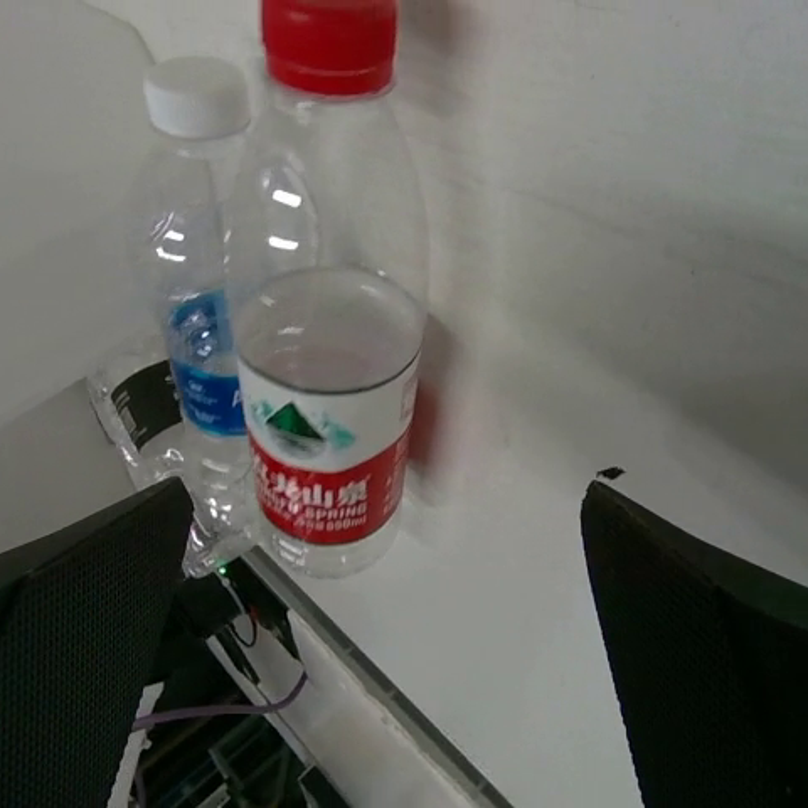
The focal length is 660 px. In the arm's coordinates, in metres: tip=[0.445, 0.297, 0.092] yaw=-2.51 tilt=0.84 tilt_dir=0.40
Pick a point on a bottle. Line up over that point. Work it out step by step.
Bottle: pixel (329, 270)
Spot straight below the gripper: (580, 360)
Error right in the picture ≈ -0.071 m
Error up in the picture ≈ 0.013 m
Picture right, in the arm's axes = (cos(yaw), sin(yaw)) = (cos(-2.51), sin(-2.51)) = (-0.807, -0.590)
Picture up, in the arm's axes = (-sin(yaw), cos(yaw)) = (0.590, -0.807)
Move = error right × picture right + error up × picture up = -0.071 × (-0.807, -0.590) + 0.013 × (0.590, -0.807) = (0.065, 0.031) m
Goal = tip + move = (0.445, 0.297) + (0.065, 0.031) = (0.510, 0.328) m
Length of the move = √(0.065² + 0.031²) = 0.072 m
Lined up before moving (within 0.02 m)? 0.072 ≥ 0.02, so no
